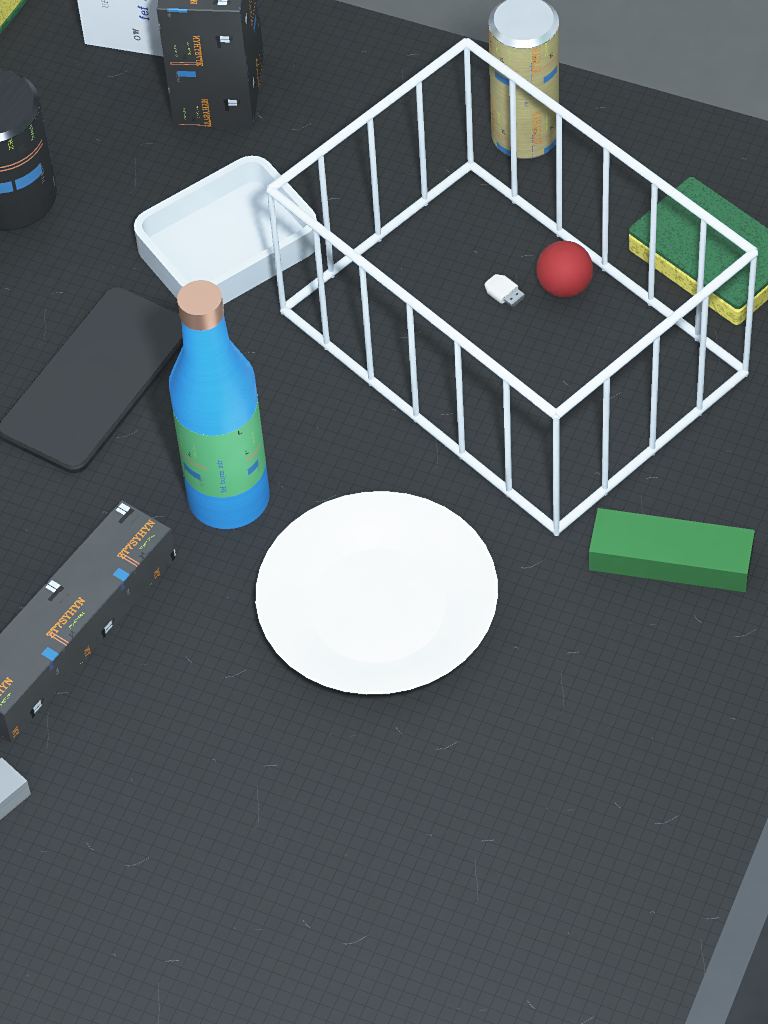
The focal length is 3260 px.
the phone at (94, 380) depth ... 8.0 ft.
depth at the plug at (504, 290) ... 8.1 ft.
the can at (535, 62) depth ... 8.0 ft.
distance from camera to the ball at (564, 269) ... 8.0 ft.
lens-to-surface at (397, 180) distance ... 8.3 ft.
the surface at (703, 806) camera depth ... 7.3 ft.
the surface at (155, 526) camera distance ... 7.6 ft.
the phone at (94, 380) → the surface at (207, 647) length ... 0.8 ft.
